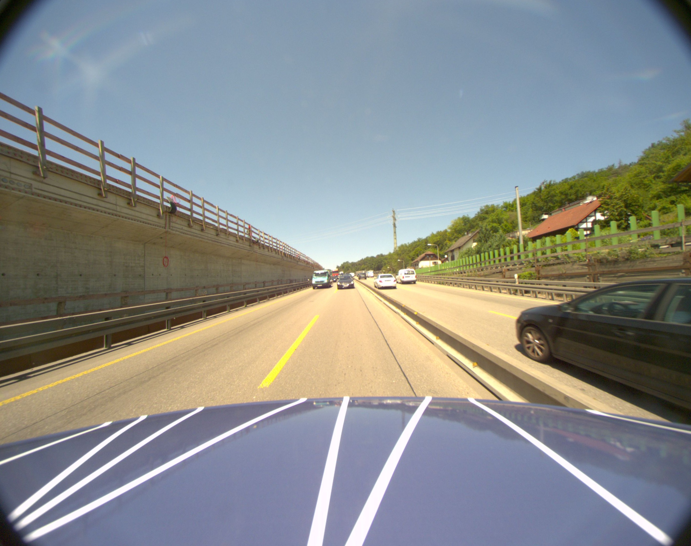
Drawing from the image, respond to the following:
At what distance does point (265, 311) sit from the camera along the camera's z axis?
475 inches

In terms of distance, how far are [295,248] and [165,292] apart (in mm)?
26350

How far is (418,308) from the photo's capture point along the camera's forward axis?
36.9ft

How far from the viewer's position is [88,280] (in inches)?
340

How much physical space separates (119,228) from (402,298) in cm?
1396

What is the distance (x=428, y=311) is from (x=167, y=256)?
13.0m

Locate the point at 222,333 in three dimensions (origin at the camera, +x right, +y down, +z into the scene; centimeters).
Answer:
(-388, 178, 757)

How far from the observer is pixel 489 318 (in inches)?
337

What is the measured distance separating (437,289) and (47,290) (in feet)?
72.2

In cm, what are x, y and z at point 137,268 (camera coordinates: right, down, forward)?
(-918, -32, 1063)

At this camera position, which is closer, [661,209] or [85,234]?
[85,234]

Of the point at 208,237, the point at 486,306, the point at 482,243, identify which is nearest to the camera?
the point at 486,306

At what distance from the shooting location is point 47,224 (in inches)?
284

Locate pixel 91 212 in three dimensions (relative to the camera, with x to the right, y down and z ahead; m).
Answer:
(-8.30, -2.05, 7.89)

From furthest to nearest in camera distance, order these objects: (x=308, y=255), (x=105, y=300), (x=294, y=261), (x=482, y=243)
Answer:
(x=308, y=255), (x=482, y=243), (x=294, y=261), (x=105, y=300)

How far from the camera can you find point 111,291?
945 cm

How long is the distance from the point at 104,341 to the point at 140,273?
657 centimetres

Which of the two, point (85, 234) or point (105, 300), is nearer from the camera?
point (105, 300)

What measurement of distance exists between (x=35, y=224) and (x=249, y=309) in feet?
26.7

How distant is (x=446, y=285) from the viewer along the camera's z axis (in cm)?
2459

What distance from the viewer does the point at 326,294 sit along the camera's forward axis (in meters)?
21.0

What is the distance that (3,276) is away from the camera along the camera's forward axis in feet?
21.3

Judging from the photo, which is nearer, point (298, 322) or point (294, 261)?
point (298, 322)
